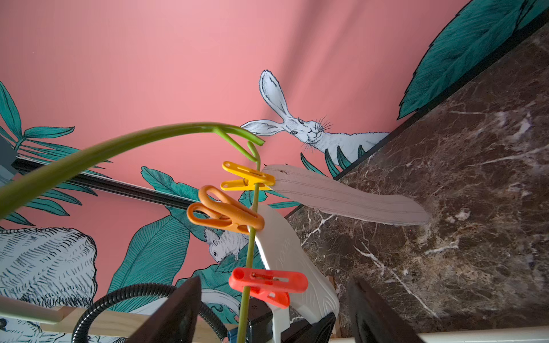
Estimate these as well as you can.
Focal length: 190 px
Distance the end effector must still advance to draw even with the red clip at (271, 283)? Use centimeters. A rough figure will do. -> I'd say 2 centimeters.
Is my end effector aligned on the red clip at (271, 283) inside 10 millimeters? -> no
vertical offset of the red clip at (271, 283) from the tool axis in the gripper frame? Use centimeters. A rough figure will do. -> It's 3 centimeters down.
